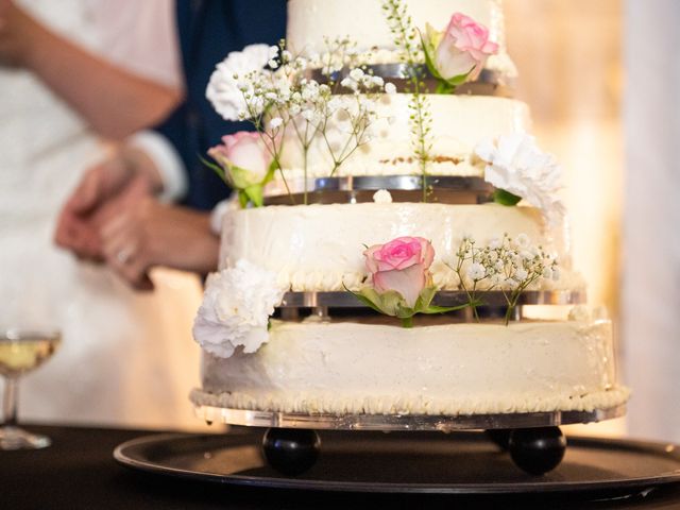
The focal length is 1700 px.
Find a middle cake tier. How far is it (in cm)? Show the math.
Location: (363, 225)
Endpoints: (223, 241), (564, 235)
Apparent size = √((564 − 223)² + (241 − 235)²) = 341 px
Actual size ≈ 28.6 cm
Depth = focal length × actual size / apparent size = 1700 × 28.6 / 341 = 142.6 cm
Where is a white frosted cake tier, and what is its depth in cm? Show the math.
Location: (419, 369)
Endpoints: (202, 375), (613, 366)
Apparent size = √((613 − 202)² + (375 − 366)²) = 411 px
Actual size ≈ 33.8 cm
Depth = focal length × actual size / apparent size = 1700 × 33.8 / 411 = 139.8 cm
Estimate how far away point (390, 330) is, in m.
1.38
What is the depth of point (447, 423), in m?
1.36
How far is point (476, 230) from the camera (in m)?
1.43
